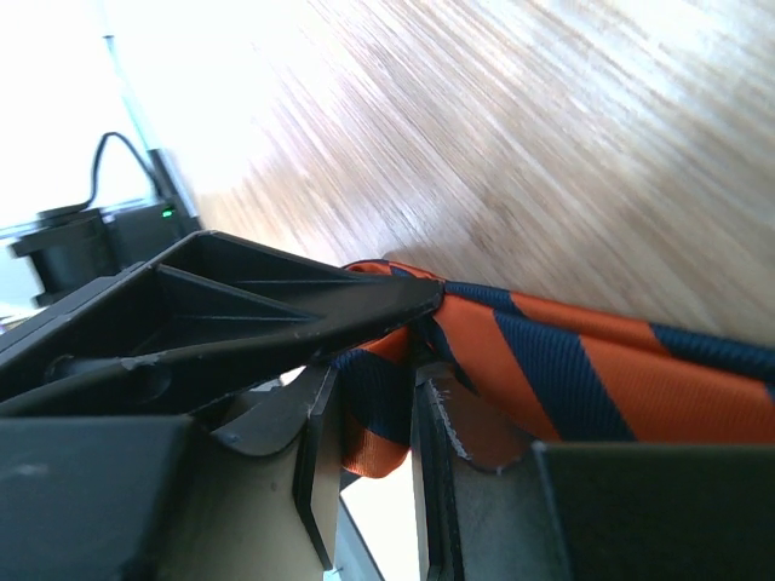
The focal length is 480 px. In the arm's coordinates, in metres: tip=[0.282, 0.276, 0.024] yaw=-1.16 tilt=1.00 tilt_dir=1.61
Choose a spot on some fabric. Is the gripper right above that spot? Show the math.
Fabric: at (574, 374)
Going straight down, the gripper lands at: (425, 328)
Gap right in the picture ≈ 0.058 m
Gap up in the picture ≈ 0.028 m, ignoring height (the point only appears below the landing spot because of the viewpoint)
Picture right, in the arm's axes = (cos(yaw), sin(yaw)) = (cos(-1.16), sin(-1.16)) = (0.399, -0.917)
Picture up, in the arm's axes = (-sin(yaw), cos(yaw)) = (0.917, 0.399)
Move = gap right × picture right + gap up × picture up = 0.058 × (0.399, -0.917) + 0.028 × (0.917, 0.399) = (0.049, -0.042) m
Target = tip + move = (0.282, 0.276) + (0.049, -0.042) = (0.331, 0.234) m
Length of the move = √(0.049² + (-0.042)²) = 0.065 m
Lined up (within 0.02 m)? 0.065 ≥ 0.02, so no
